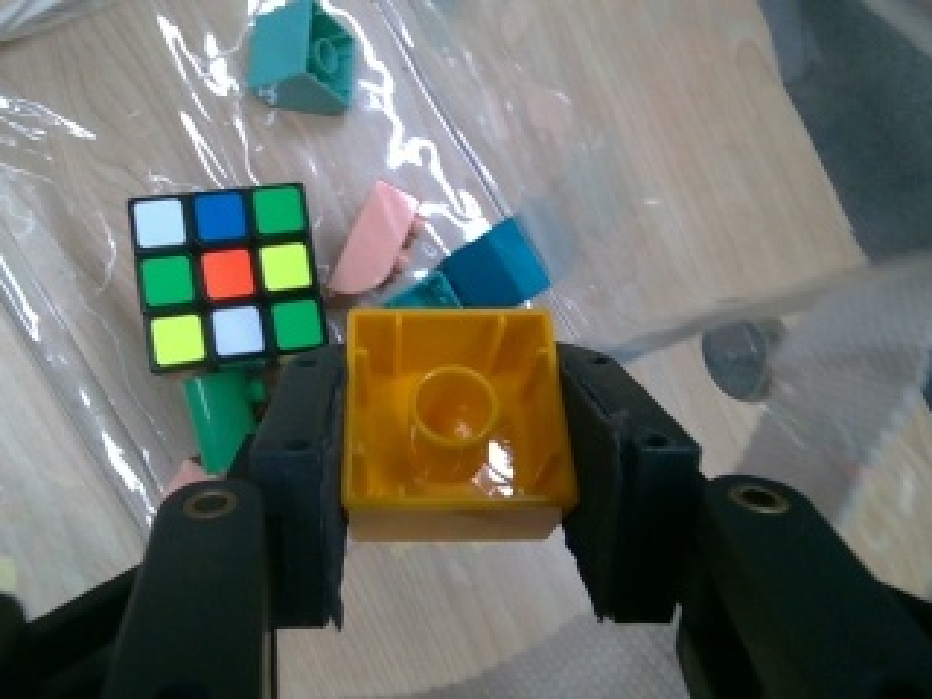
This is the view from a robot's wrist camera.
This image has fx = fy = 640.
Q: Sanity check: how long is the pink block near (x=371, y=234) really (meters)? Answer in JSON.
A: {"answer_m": 0.04}
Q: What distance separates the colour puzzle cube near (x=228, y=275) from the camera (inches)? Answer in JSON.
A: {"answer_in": 8}
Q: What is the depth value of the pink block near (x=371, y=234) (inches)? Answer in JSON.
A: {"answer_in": 9}
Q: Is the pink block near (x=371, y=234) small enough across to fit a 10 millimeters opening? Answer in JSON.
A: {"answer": false}
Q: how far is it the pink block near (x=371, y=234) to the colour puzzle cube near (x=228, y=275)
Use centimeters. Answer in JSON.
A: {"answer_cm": 6}
